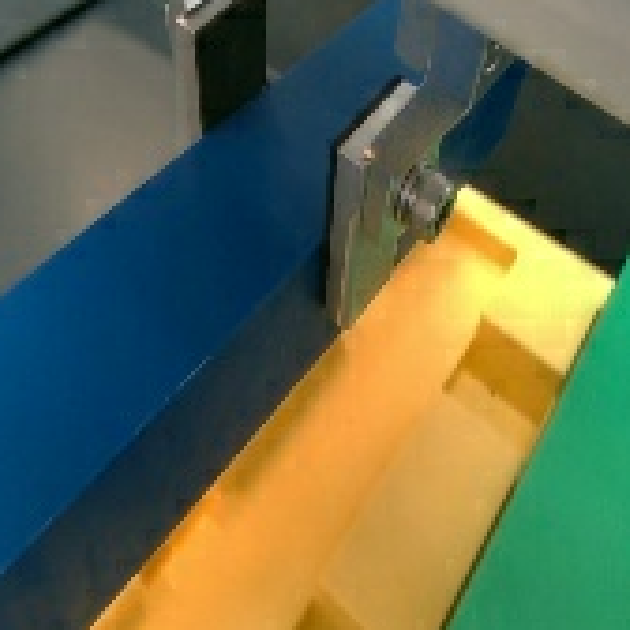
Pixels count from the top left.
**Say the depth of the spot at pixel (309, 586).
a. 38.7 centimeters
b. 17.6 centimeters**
b

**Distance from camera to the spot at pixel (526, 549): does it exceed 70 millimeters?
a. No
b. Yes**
b

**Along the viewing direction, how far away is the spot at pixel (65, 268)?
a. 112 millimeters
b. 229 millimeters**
a

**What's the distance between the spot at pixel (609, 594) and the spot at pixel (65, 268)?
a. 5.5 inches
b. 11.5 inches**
a

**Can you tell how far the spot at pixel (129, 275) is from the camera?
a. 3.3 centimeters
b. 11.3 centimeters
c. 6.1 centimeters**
b

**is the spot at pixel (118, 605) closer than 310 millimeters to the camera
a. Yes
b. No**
a

